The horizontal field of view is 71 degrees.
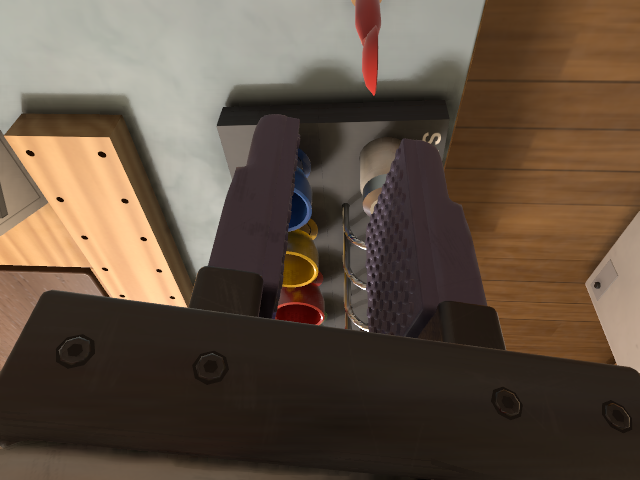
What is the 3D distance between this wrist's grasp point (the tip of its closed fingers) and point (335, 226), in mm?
236

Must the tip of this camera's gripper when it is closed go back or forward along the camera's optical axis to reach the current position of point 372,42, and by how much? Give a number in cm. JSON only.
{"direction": "forward", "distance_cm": 4.7}

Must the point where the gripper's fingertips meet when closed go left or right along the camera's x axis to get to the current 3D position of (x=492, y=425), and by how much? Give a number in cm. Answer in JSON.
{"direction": "right", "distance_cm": 2.0}

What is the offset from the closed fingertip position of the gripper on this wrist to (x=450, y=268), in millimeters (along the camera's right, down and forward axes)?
(21, 23, -41)

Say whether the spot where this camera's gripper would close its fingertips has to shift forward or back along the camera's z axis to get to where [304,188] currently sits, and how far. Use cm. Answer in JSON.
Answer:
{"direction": "forward", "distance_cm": 15.5}

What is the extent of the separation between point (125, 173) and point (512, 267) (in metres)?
1.59

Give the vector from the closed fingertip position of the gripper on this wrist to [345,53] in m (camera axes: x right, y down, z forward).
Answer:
(0.011, -0.098, 0.148)

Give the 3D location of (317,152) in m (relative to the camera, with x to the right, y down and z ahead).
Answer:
(-0.002, -0.060, 0.308)

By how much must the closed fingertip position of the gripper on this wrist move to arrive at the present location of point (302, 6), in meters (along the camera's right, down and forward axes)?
(-0.015, -0.117, 0.128)

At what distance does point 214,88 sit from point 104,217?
15.0cm

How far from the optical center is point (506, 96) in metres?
1.14

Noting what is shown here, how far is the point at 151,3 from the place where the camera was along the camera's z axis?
10.29 inches

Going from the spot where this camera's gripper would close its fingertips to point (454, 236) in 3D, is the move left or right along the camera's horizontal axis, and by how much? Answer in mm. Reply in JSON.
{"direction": "right", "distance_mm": 24}

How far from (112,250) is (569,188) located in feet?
4.42

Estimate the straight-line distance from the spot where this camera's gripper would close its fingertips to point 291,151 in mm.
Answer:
28

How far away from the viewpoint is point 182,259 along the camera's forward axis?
451mm

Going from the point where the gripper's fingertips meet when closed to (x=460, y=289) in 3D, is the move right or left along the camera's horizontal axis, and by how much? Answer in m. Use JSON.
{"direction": "right", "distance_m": 0.022}

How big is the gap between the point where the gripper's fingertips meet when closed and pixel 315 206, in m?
0.22

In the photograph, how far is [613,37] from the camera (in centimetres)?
101.1

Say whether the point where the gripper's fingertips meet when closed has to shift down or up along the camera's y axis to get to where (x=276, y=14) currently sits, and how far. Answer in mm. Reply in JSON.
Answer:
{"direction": "up", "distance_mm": 114}
